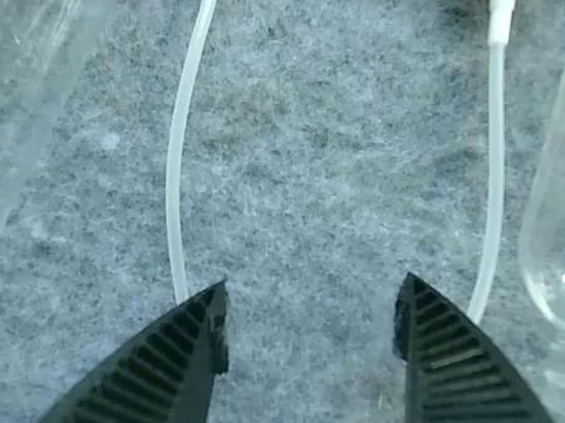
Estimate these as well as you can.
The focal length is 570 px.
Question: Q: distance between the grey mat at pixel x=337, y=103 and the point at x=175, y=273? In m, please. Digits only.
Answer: 0.054

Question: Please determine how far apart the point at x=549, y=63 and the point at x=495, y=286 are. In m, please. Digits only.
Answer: 0.052

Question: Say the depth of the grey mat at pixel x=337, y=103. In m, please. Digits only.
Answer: 0.132

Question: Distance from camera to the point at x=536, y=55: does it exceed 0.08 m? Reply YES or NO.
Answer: YES

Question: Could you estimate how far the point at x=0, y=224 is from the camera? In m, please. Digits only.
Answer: 0.132

